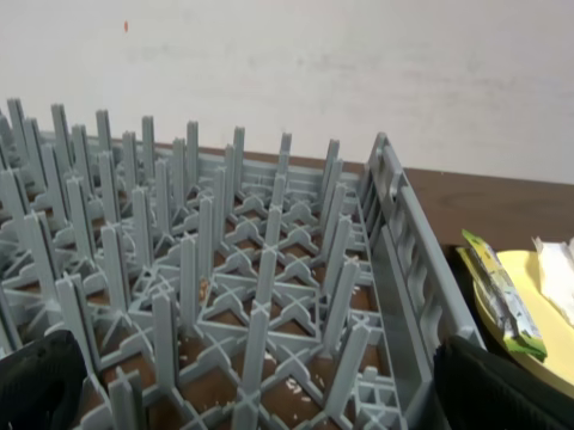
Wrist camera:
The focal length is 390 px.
Q: In this picture, how far from the camera is the spot at (328, 54) in cm?
A: 54.3 centimetres
Q: Need the farther of the spot at (132, 308) and the spot at (52, 350) from the camera.
A: the spot at (132, 308)
Q: Nearer to camera: the spot at (189, 140), or the spot at (187, 249)?
A: the spot at (187, 249)
Q: camera to the spot at (470, 210) distance pls
I need it in cm.
A: 53.9 centimetres
Q: Let me know the depth of the spot at (207, 412). I need it in cm.
A: 22.2 centimetres
Q: how far away is the spot at (328, 54) from the spot at (132, 308)
I need it in cm.
A: 42.7 centimetres
